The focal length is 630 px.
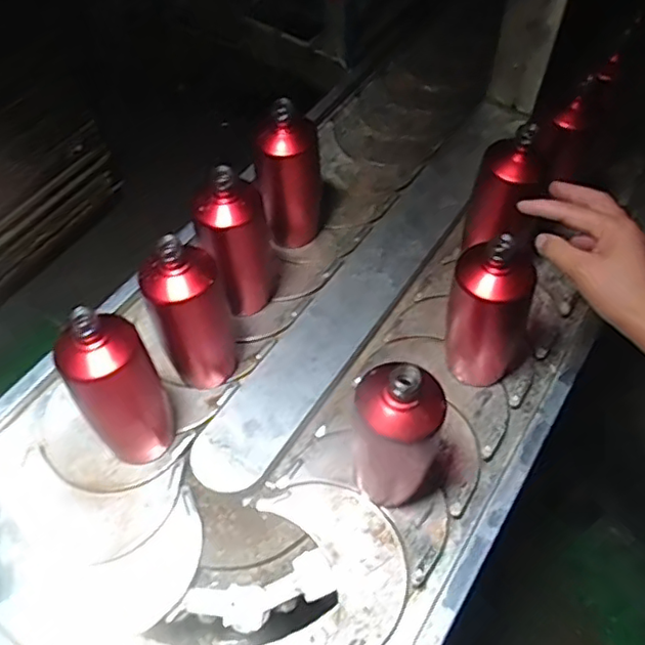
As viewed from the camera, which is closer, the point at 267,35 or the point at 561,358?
the point at 561,358

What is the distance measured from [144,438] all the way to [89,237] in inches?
45.99

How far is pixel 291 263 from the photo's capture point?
837 mm

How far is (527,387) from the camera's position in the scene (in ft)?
2.351

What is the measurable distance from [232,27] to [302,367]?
2.740 feet

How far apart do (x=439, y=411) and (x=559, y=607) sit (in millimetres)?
911

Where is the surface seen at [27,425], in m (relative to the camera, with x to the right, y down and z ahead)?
(-0.334, 0.116, 0.708)

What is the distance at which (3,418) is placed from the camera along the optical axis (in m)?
0.709

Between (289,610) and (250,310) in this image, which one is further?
(250,310)

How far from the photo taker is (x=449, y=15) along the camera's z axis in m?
1.121

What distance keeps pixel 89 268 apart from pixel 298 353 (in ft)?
3.783

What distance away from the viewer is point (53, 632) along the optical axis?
58.0cm

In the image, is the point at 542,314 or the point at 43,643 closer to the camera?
the point at 43,643

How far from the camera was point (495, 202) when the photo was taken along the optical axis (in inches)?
28.43

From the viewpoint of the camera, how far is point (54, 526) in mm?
645

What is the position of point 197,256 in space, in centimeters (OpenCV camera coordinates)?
(-12.5, -6.6, 62.5)

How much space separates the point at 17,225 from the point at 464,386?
4.168ft

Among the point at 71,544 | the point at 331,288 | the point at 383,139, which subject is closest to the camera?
the point at 71,544

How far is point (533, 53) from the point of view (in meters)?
0.913

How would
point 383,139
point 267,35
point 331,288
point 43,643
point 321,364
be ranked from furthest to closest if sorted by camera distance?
1. point 267,35
2. point 383,139
3. point 331,288
4. point 321,364
5. point 43,643

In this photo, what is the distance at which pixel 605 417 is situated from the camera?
1.301 meters

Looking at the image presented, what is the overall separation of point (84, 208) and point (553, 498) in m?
1.335

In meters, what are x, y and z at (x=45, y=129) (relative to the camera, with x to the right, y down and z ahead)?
(-0.668, -0.466, 1.509)
